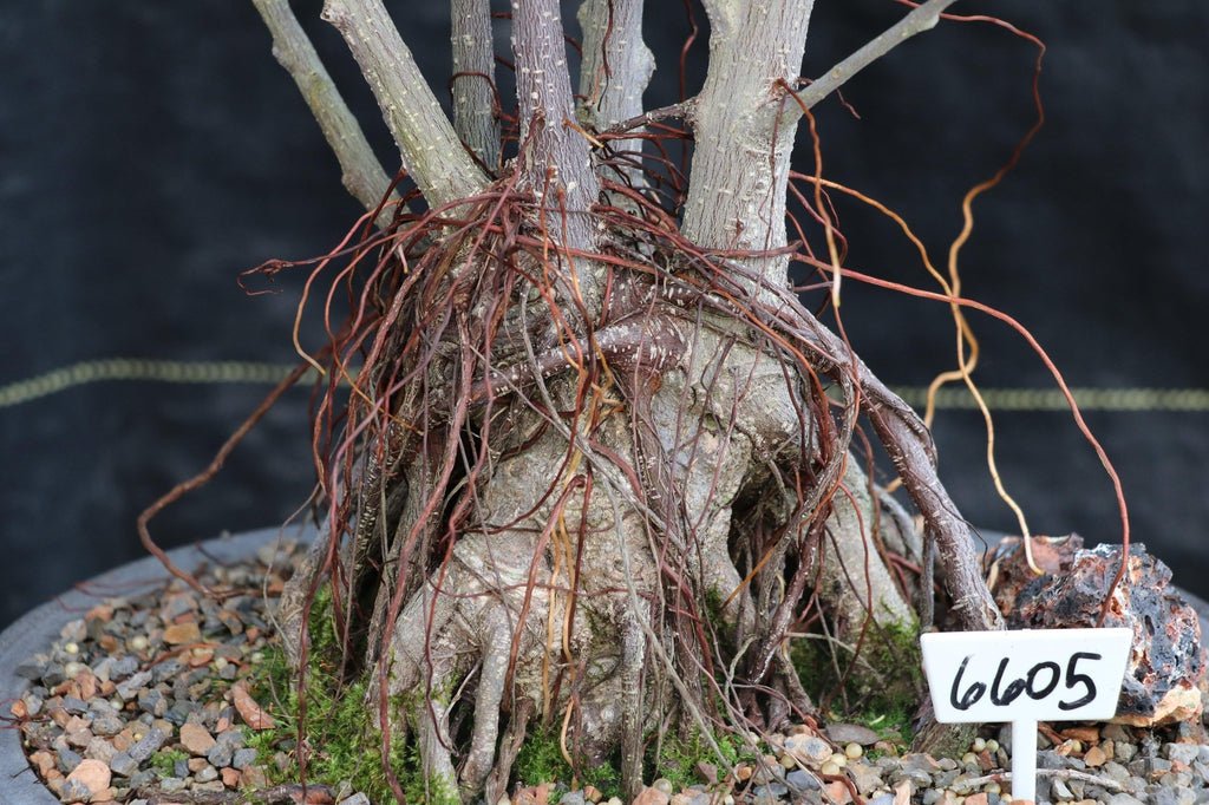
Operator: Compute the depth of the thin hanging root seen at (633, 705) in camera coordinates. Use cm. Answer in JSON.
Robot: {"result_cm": 55.4}
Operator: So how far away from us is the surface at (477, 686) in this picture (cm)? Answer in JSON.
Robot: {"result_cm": 57.3}
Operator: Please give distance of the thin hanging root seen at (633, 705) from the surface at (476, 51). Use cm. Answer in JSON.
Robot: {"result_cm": 20.9}
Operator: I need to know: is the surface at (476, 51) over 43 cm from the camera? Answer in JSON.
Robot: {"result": true}
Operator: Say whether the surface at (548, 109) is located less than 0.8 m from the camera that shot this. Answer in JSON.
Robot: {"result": true}
